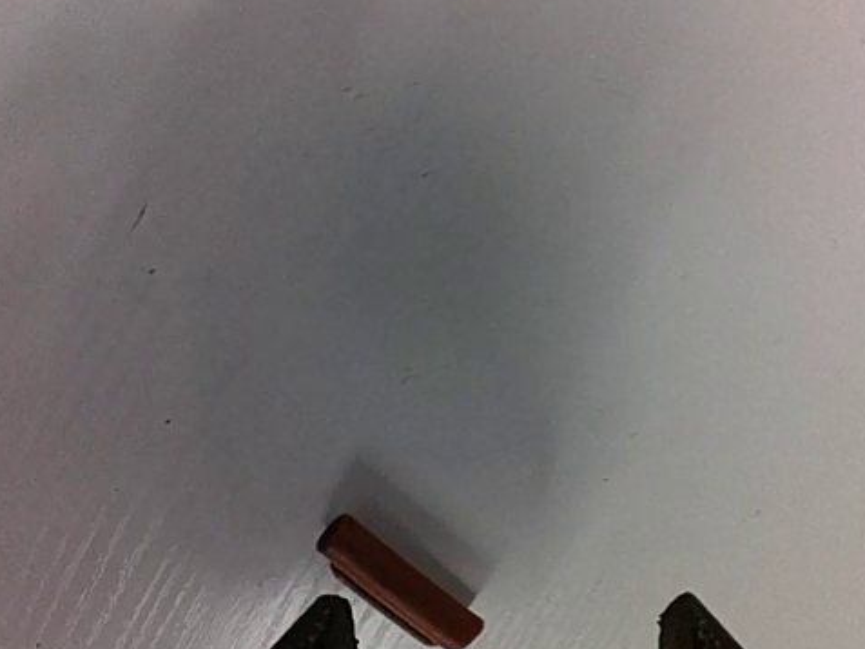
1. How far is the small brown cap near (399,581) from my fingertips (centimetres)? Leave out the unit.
5
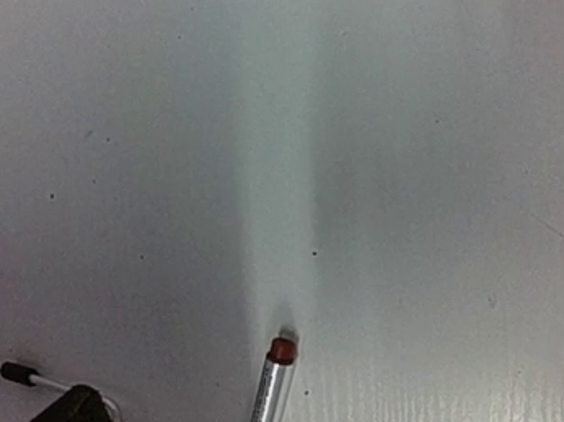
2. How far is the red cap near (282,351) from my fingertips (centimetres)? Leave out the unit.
11
